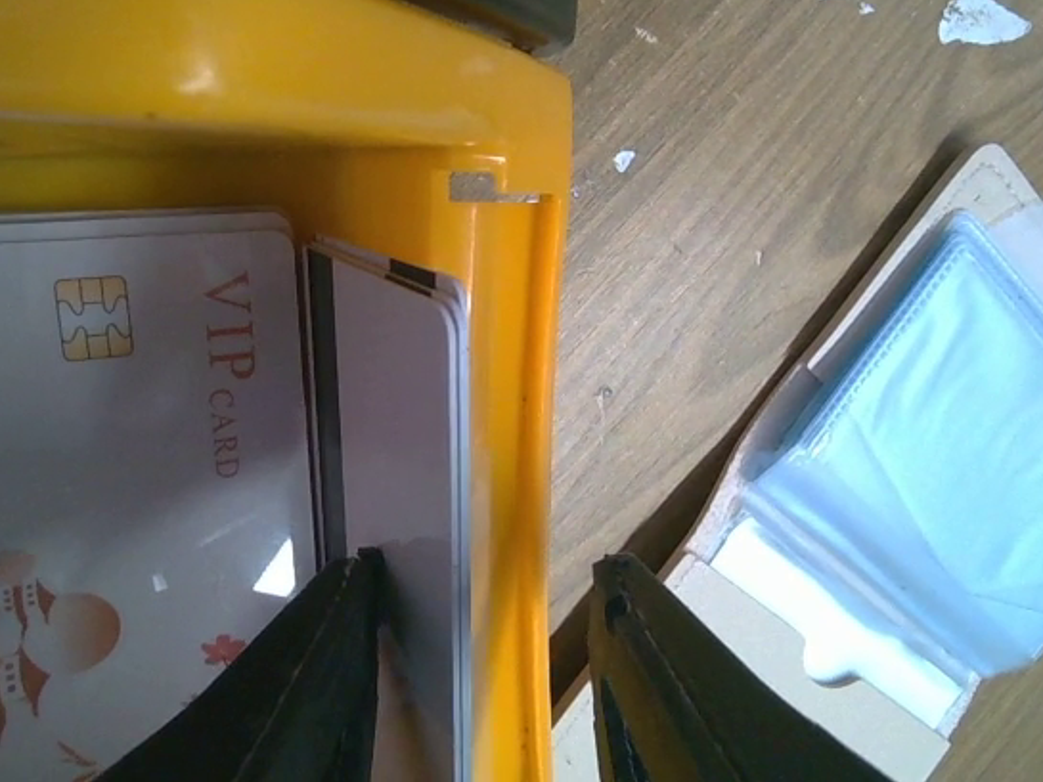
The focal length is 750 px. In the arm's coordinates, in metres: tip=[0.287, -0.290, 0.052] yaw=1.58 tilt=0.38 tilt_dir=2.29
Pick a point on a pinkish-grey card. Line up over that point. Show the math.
Pinkish-grey card: at (397, 442)
Where the gripper would land: (485, 602)
Error right in the picture: about -0.011 m
Error up in the picture: about 0.022 m
Picture right, in the arm's axes = (cos(yaw), sin(yaw)) = (cos(1.58), sin(1.58)) = (-0.009, 1.000)
Picture up, in the arm's axes = (-sin(yaw), cos(yaw)) = (-1.000, -0.009)
Move = error right * picture right + error up * picture up = -0.011 * (-0.009, 1.000) + 0.022 * (-1.000, -0.009) = (-0.022, -0.011) m
Goal = tip + move = (0.287, -0.290) + (-0.022, -0.011) = (0.265, -0.301) m
Length of the move = sqrt((-0.022)^2 + (-0.011)^2) = 0.025 m
Lined up before the move (within 0.02 m)? 0.025 >= 0.02, so no
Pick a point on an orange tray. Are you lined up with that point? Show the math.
Orange tray: at (217, 39)
Where the gripper would land: (485, 602)
Error right in the picture: about -0.026 m
Error up in the picture: about 0.061 m
Picture right, in the arm's axes = (cos(yaw), sin(yaw)) = (cos(1.58), sin(1.58)) = (-0.009, 1.000)
Picture up, in the arm's axes = (-sin(yaw), cos(yaw)) = (-1.000, -0.009)
Move = error right * picture right + error up * picture up = -0.026 * (-0.009, 1.000) + 0.061 * (-1.000, -0.009) = (-0.061, -0.027) m
Goal = tip + move = (0.287, -0.290) + (-0.061, -0.027) = (0.226, -0.317) m
Length of the move = sqrt((-0.061)^2 + (-0.027)^2) = 0.067 m
Lined up (within 0.02 m)? 0.067 >= 0.02, so no
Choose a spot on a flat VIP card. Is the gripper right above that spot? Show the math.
Flat VIP card: at (83, 442)
Where the gripper would land: (485, 602)
Error right in the picture: about -0.049 m
Error up in the picture: about 0.019 m
Picture right, in the arm's axes = (cos(yaw), sin(yaw)) = (cos(1.58), sin(1.58)) = (-0.009, 1.000)
Picture up, in the arm's axes = (-sin(yaw), cos(yaw)) = (-1.000, -0.009)
Move = error right * picture right + error up * picture up = -0.049 * (-0.009, 1.000) + 0.019 * (-1.000, -0.009) = (-0.019, -0.049) m
Goal = tip + move = (0.287, -0.290) + (-0.019, -0.049) = (0.268, -0.339) m
Length of the move = sqrt((-0.019)^2 + (-0.049)^2) = 0.053 m
Lined up (within 0.02 m)? 0.053 >= 0.02, so no
